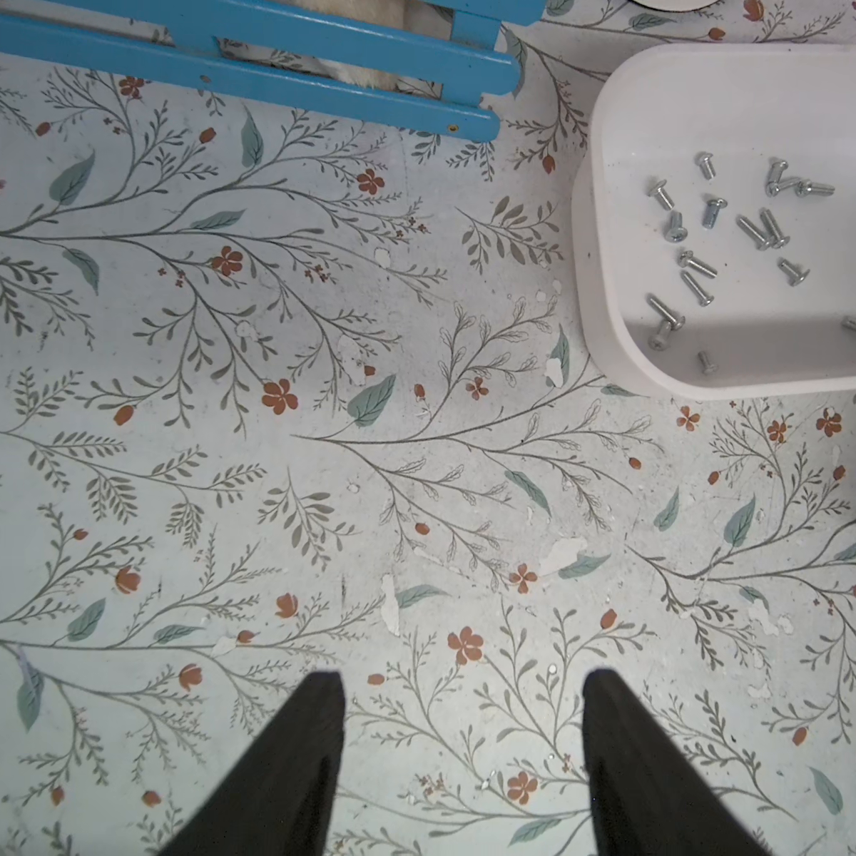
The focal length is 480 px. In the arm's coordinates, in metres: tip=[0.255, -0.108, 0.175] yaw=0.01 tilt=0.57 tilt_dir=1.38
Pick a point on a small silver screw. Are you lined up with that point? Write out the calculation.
Small silver screw: pixel (691, 260)
Going straight down, the gripper lands at: (437, 552)
Gap right in the image ≈ 0.154 m
Gap up in the image ≈ 0.160 m
Image right, in the arm's axes = (cos(yaw), sin(yaw)) = (cos(0.01), sin(0.01)) = (1.000, 0.010)
Image up, in the arm's axes = (-sin(yaw), cos(yaw)) = (-0.010, 1.000)
Move = gap right · image right + gap up · image up = 0.154 · (1.000, 0.010) + 0.160 · (-0.010, 1.000) = (0.152, 0.162) m
Goal = tip + move = (0.255, -0.108) + (0.152, 0.162) = (0.407, 0.054) m
Length of the move = √(0.152² + 0.162²) = 0.222 m
Lined up (within 0.02 m)? 0.222 ≥ 0.02, so no
